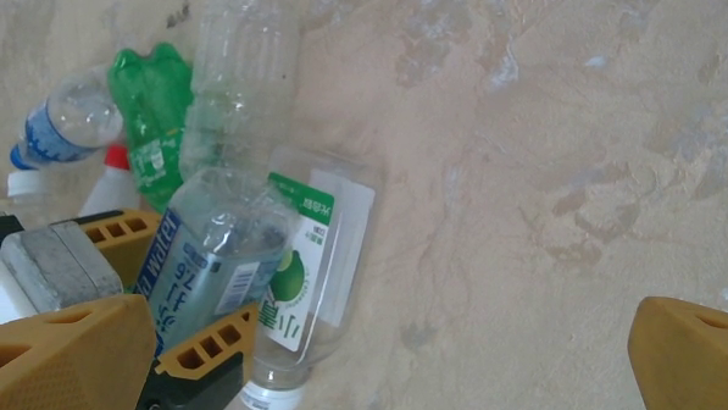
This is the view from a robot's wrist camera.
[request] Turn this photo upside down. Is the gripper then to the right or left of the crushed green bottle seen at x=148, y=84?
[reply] Left.
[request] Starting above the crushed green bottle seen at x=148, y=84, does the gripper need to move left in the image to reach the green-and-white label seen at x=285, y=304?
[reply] No.
